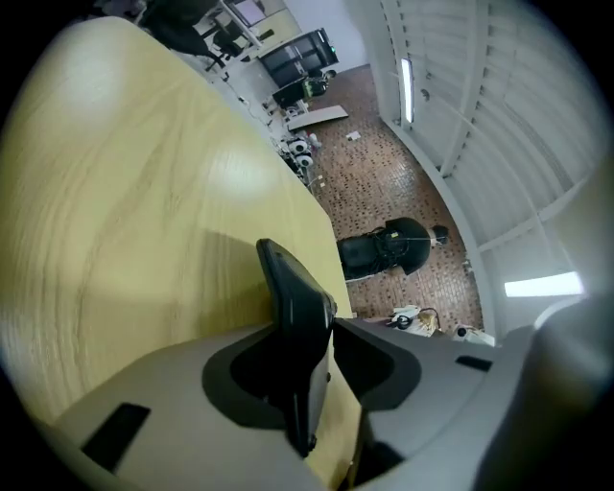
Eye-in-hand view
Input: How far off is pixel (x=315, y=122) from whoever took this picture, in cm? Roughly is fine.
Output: 335cm
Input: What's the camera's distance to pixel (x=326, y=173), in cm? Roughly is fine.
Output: 304cm
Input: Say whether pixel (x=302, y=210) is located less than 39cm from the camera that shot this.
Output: Yes
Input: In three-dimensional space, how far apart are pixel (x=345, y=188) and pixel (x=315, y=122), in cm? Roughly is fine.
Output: 246cm
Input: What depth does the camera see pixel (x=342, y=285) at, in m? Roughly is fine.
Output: 0.34m
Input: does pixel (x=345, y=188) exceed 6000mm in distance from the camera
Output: No
